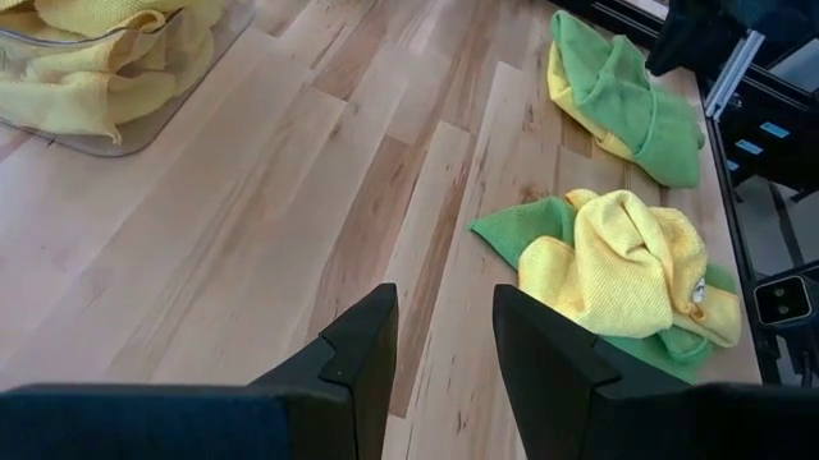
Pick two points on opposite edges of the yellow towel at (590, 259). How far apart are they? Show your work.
Actual span ≈ 15.1 cm
Opposite edges: (523, 253), (703, 271)
Span in the image = √((703 − 523)² + (271 − 253)²) = 181 px
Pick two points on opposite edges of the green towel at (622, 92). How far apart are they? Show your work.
Actual span ≈ 24.2 cm
Opposite edges: (551, 27), (698, 162)
Span in the image = √((698 − 551)² + (162 − 27)²) = 200 px
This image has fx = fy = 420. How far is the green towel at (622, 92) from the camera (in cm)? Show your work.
Distance = focal length × actual span ÷ span in the image = 420 × 24.2 ÷ 200 = 50.8 cm
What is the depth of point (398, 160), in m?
0.381
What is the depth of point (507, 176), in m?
0.412
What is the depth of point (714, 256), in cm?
44.8
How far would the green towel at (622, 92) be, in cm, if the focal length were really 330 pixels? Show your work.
Distance = focal length × actual span ÷ span in the image = 330 × 24.2 ÷ 200 = 39.9 cm
